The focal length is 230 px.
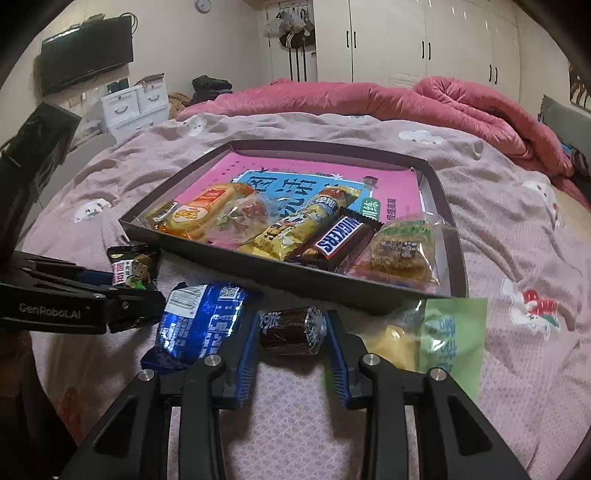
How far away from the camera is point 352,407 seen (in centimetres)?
6.5

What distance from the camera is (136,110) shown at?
0.990 meters

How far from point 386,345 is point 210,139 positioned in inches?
19.97

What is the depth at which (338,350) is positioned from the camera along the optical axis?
8.4 cm

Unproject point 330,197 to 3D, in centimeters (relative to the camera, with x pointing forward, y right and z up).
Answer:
(18.6, 3.2, 5.1)

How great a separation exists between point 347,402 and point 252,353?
4.6cm

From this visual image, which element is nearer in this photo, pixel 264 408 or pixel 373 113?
pixel 264 408

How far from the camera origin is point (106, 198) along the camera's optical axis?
11.80 inches

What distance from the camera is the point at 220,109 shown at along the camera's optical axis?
59.2 centimetres

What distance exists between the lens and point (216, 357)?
0.076 meters

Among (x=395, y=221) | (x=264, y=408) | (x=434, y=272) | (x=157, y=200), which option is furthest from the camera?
(x=157, y=200)

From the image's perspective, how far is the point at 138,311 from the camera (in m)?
0.120

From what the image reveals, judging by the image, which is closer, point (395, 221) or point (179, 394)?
point (179, 394)

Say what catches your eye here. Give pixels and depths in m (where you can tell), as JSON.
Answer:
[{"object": "blue cookie packet", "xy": [201, 321], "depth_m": 0.119}, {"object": "dark tray", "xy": [281, 271], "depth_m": 0.133}, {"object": "wall TV", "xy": [87, 54]}, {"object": "green-yellow packet", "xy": [440, 340], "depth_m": 0.093}, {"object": "rumpled pink quilt", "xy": [425, 100], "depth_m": 0.494}, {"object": "black green-pea packet", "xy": [133, 271], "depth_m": 0.139}]

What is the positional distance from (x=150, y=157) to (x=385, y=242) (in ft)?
1.511

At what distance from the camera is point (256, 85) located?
2.525m

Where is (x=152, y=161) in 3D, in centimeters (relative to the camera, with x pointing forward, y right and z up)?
(34.6, -26.9, 18.7)

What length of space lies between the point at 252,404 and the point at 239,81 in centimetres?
320.7
